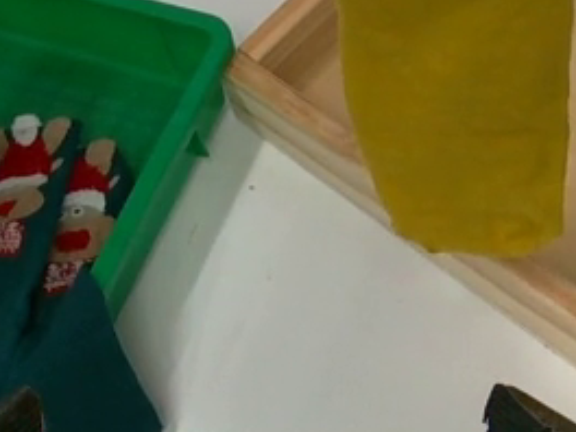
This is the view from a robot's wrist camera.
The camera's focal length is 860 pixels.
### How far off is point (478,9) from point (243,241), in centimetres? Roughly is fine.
Just about 26 cm.

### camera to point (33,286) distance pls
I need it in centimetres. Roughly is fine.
Somewhere near 47 cm.

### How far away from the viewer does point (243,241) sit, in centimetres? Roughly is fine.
Depth: 50 cm.

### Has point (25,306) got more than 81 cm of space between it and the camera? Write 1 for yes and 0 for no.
0

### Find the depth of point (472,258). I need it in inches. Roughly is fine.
I'd say 17 in.

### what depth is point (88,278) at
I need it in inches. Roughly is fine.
17 in or so.

